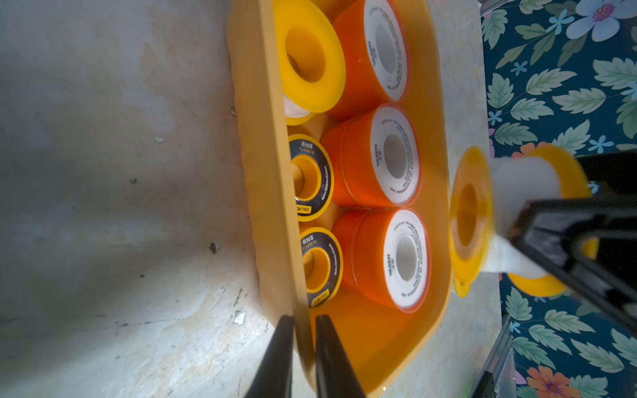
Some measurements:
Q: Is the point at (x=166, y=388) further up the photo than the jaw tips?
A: no
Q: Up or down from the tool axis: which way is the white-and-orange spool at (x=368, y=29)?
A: up
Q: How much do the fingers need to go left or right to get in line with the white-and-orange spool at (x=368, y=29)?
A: right: 3.9 centimetres
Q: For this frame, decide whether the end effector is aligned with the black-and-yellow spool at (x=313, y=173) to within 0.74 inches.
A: no
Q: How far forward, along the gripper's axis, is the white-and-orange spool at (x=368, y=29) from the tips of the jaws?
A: around 11.2 centimetres
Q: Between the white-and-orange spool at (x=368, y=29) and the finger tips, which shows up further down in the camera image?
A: the finger tips
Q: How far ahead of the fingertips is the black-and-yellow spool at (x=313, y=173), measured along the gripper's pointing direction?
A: around 7.4 centimetres
